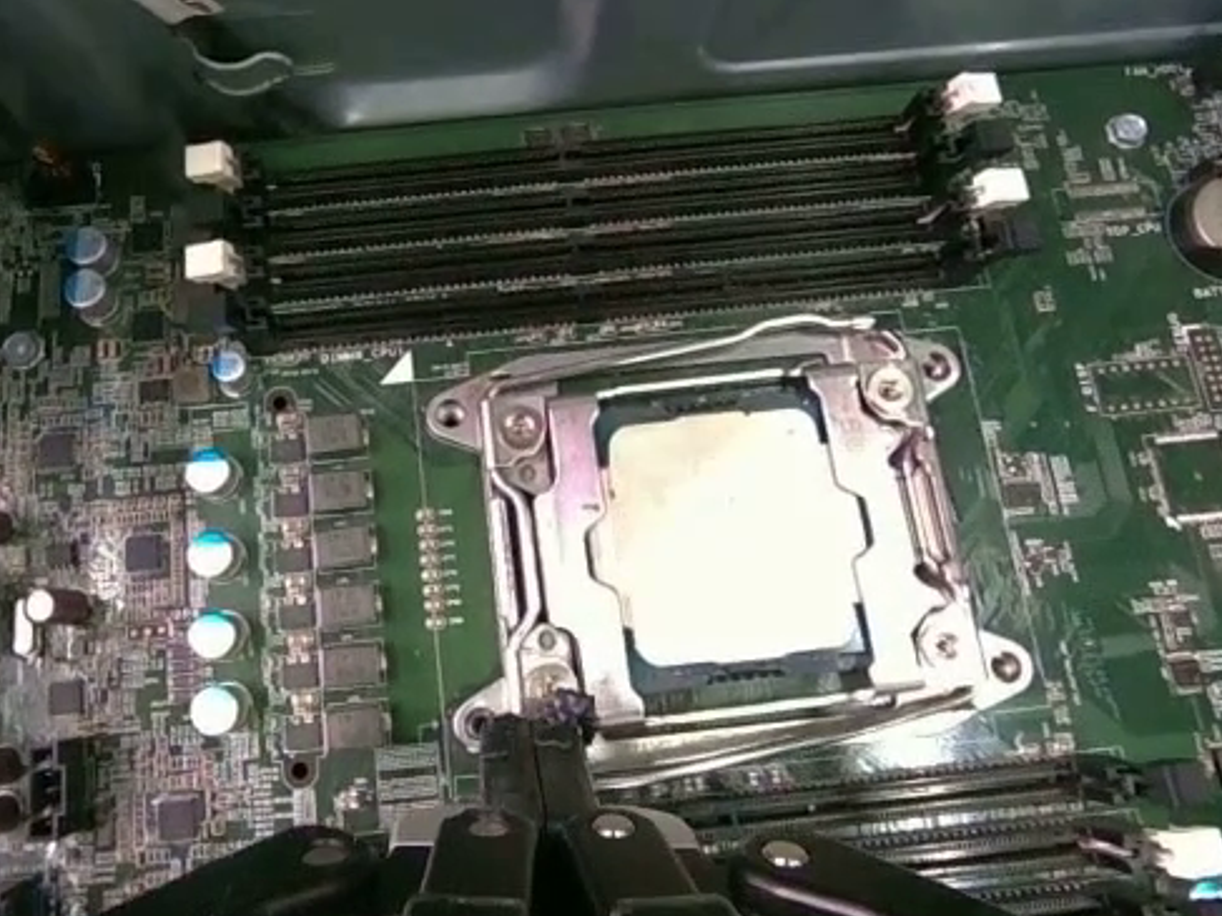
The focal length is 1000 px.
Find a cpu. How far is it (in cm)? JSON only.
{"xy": [728, 523], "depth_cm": 17.8}
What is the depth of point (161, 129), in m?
0.20
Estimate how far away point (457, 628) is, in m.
0.18
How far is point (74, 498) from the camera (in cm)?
18.8
